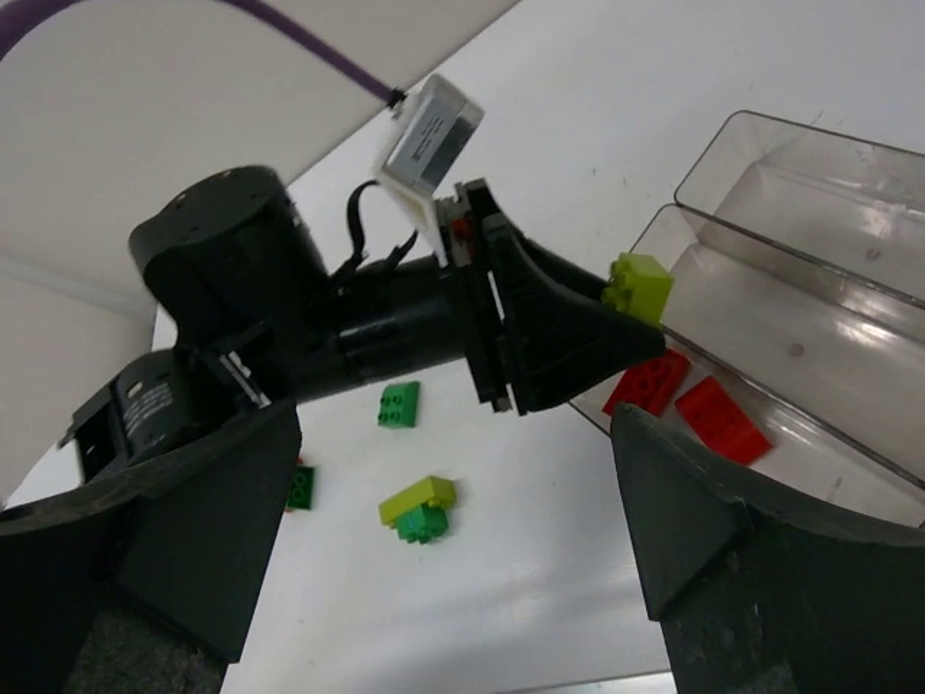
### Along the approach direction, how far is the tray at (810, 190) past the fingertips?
264 mm

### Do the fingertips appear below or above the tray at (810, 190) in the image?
below

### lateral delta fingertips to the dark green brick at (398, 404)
71 mm left

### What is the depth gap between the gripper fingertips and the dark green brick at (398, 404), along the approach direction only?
228 mm

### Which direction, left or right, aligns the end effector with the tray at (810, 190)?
right

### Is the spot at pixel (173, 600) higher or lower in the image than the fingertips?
lower

